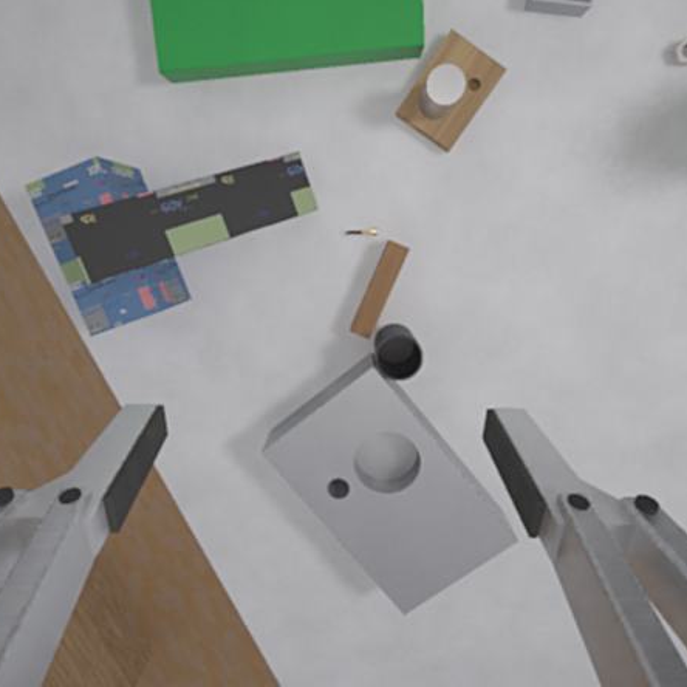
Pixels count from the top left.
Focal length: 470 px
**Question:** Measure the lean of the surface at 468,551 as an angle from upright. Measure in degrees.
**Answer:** 90

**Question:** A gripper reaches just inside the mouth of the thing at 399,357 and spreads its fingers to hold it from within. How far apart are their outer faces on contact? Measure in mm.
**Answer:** 33

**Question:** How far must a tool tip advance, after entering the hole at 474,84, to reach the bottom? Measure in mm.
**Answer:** 7

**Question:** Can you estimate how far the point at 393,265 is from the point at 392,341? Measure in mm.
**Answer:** 66

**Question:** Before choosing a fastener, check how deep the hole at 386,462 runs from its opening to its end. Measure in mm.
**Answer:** 22

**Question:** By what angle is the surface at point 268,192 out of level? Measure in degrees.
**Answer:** 27

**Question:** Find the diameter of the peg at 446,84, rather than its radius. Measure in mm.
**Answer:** 25

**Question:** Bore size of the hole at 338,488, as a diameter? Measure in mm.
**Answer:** 18

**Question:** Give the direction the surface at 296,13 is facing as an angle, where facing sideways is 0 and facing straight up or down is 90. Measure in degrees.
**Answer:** 90

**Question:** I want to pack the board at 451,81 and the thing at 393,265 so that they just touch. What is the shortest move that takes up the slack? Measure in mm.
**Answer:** 79

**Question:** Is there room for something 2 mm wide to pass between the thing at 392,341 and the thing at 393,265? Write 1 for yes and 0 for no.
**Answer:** 1

